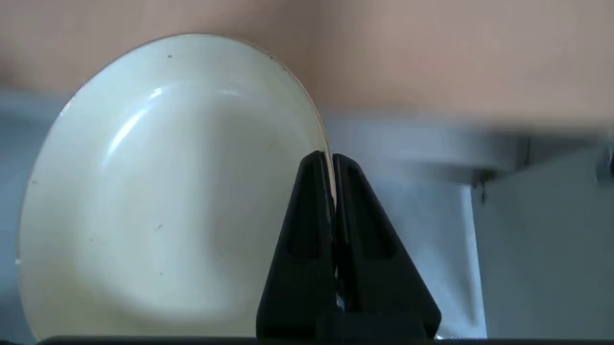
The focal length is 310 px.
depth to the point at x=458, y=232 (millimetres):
828
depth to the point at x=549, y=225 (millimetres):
297
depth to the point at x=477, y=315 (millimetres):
790
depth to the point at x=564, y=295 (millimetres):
277
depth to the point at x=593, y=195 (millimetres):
225
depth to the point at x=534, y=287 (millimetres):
345
